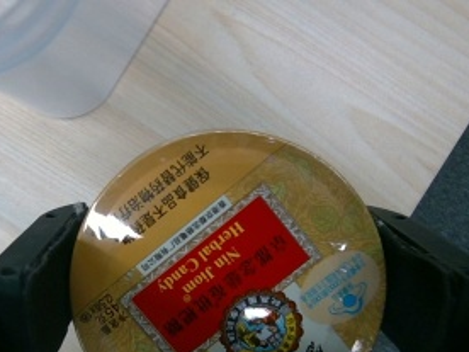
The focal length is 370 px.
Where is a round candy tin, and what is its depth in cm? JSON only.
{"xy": [230, 284], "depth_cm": 6.9}
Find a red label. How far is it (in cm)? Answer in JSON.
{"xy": [245, 259], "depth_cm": 6.9}
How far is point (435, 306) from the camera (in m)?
0.065
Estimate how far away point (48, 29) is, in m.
0.191
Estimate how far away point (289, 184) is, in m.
0.069
